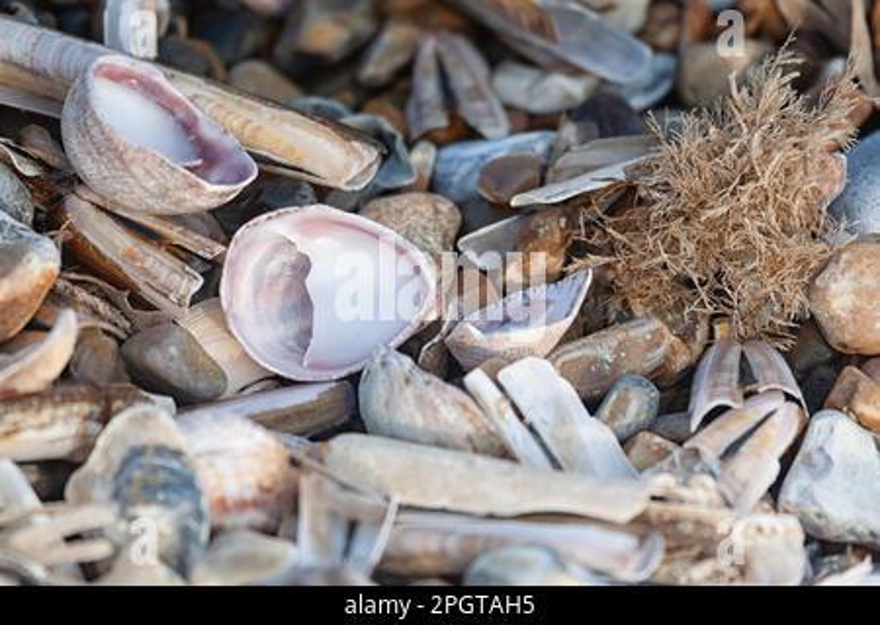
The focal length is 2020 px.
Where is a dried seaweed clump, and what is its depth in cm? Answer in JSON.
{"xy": [738, 206], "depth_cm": 38.6}
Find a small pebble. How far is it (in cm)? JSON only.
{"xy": [173, 366], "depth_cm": 37.2}
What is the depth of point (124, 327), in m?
0.382
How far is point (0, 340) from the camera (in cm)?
36.1
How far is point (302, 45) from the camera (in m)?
0.474
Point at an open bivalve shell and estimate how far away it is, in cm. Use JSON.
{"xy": [323, 291], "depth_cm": 39.4}
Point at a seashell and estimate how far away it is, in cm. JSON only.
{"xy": [468, 489], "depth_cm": 34.0}
